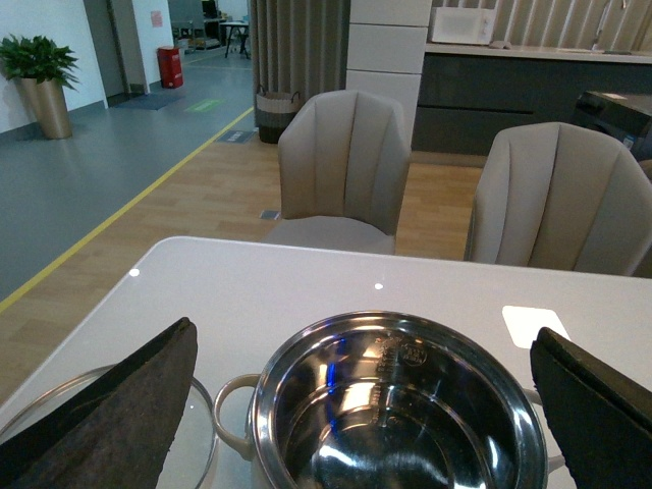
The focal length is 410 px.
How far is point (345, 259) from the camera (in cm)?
80.0
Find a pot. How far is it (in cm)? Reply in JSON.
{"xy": [372, 399], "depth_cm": 43.5}
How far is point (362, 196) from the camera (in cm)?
152.7
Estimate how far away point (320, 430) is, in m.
0.418
